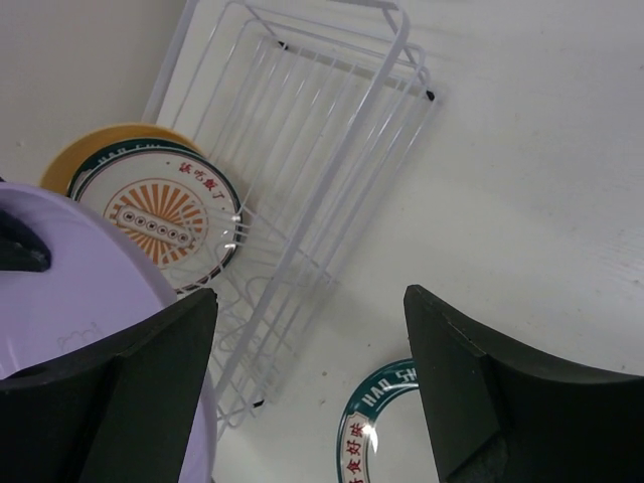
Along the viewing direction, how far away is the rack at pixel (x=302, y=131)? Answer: Around 456 mm.
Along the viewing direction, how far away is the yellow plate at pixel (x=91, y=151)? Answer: Around 405 mm.
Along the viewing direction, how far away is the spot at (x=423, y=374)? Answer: Around 123 mm.
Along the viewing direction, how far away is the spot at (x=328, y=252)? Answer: Around 408 mm.
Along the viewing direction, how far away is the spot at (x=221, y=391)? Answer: Around 451 mm.
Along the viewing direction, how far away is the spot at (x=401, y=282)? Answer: Around 349 mm.
